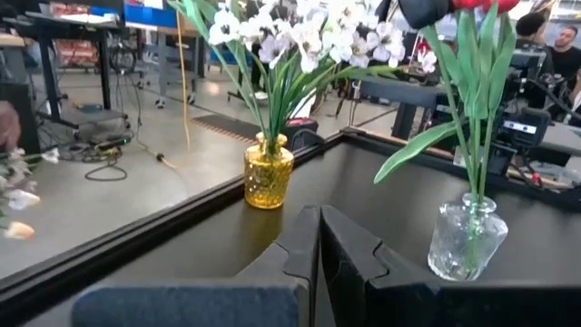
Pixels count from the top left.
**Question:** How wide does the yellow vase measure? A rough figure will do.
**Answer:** Roughly 67 mm

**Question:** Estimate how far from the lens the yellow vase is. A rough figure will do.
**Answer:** Roughly 412 mm

